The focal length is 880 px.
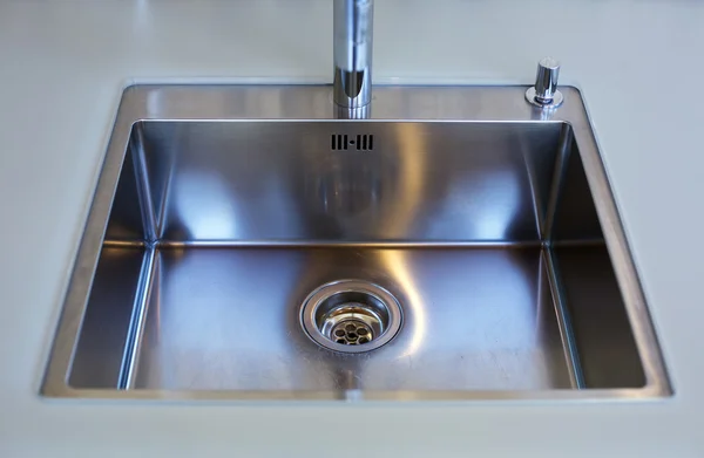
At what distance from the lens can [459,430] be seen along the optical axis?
2.42 feet

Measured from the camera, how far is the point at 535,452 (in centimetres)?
72

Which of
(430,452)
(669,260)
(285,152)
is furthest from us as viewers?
(285,152)

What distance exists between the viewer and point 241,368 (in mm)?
1030

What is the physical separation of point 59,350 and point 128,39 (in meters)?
0.56

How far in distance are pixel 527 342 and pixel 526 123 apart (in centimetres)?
27

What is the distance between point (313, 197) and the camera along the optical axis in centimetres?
116

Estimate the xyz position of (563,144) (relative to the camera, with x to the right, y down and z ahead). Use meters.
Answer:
(0.26, -0.10, 1.10)

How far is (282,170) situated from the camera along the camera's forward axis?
1137 mm

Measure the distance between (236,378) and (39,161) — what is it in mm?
334

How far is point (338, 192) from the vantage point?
116cm

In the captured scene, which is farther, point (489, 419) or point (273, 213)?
point (273, 213)

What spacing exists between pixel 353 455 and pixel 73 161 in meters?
0.50

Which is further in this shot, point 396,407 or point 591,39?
point 591,39

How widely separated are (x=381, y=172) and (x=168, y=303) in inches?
12.4

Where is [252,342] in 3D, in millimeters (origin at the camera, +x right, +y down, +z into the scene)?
(-119, 137, 1065)

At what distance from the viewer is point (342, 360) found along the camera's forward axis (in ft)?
3.47

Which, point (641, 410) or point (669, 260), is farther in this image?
point (669, 260)

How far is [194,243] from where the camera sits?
118 centimetres

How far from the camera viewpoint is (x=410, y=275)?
116 centimetres

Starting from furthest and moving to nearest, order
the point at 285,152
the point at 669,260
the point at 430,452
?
the point at 285,152, the point at 669,260, the point at 430,452

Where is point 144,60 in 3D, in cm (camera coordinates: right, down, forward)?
(-27, -22, 117)

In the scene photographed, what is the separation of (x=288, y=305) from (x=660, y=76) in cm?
56
